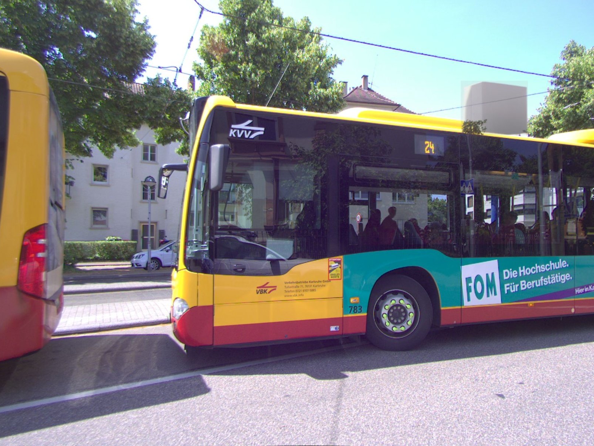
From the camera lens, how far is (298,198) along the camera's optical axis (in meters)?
4.34

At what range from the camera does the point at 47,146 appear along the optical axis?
155 inches

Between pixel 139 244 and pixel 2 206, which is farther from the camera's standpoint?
pixel 139 244

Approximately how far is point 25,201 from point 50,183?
0.84 metres

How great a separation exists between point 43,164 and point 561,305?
6835 mm

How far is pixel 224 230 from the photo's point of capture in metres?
4.03

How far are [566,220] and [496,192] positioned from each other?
143 cm

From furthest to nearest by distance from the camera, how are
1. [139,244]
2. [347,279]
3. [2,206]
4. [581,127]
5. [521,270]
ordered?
[139,244] → [581,127] → [521,270] → [347,279] → [2,206]

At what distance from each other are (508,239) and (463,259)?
0.96 m

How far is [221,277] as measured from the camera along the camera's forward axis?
384 cm

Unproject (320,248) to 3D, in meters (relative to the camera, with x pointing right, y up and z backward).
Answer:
(0.27, -0.28, -4.15)

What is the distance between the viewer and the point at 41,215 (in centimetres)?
349

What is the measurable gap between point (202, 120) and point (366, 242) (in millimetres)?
2655

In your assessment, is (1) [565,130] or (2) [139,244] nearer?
(1) [565,130]

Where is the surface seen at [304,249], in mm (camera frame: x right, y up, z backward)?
(84, -283, -4117)

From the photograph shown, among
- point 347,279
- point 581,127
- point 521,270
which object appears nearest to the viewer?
point 347,279

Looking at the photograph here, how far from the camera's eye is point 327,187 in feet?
13.9

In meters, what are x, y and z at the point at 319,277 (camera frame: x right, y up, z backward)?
(0.26, -0.60, -4.17)

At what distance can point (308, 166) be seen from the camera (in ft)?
14.2

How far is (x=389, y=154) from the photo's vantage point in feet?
14.7

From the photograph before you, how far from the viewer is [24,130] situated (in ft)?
10.9

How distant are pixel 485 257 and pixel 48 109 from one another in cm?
549
